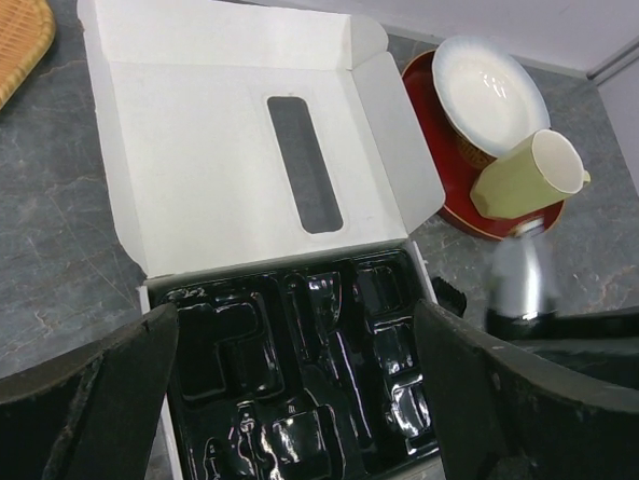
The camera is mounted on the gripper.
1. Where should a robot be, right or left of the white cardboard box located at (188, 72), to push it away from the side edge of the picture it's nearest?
left
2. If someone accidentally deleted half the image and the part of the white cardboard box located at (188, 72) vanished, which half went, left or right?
left
